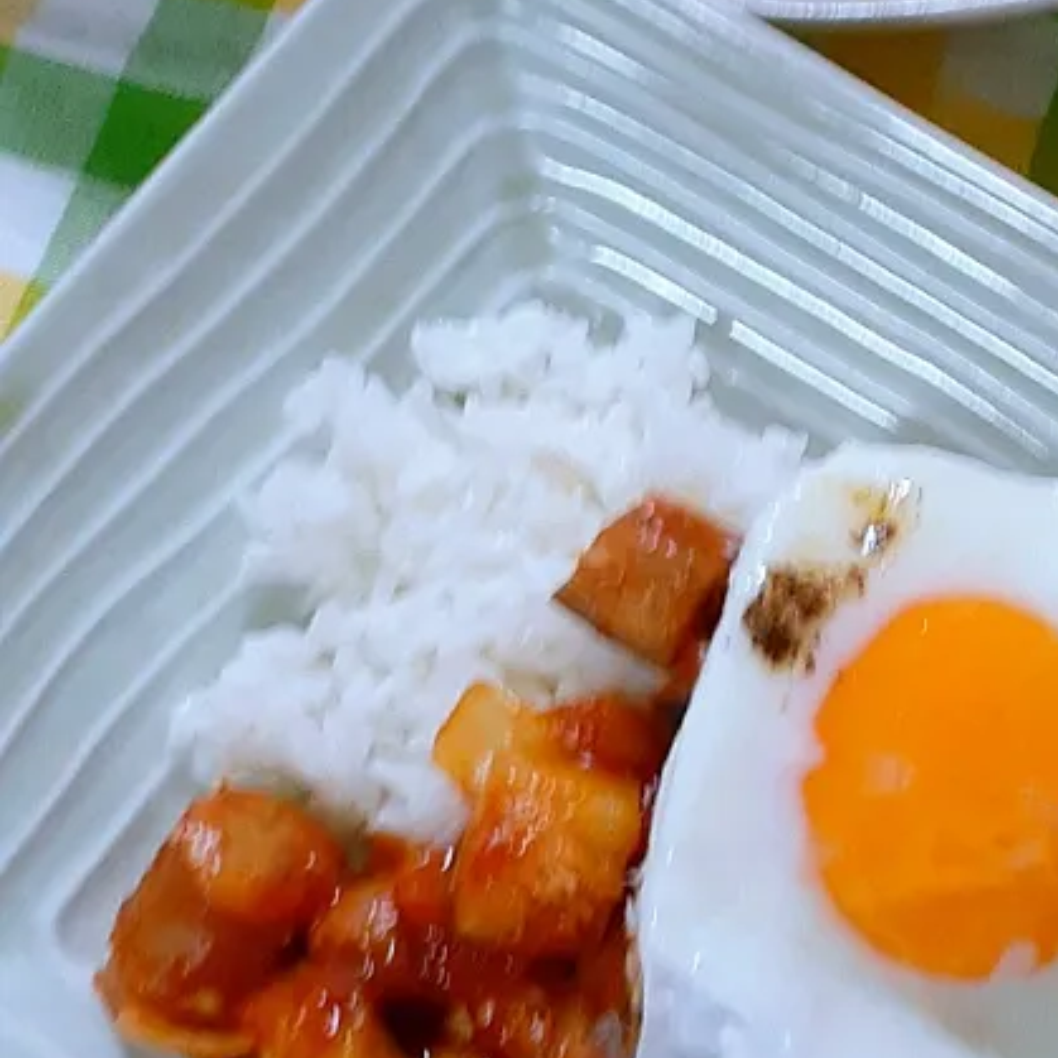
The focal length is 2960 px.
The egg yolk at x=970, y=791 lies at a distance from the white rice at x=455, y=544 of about 7.6 centimetres.
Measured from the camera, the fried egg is 33.3 centimetres away.
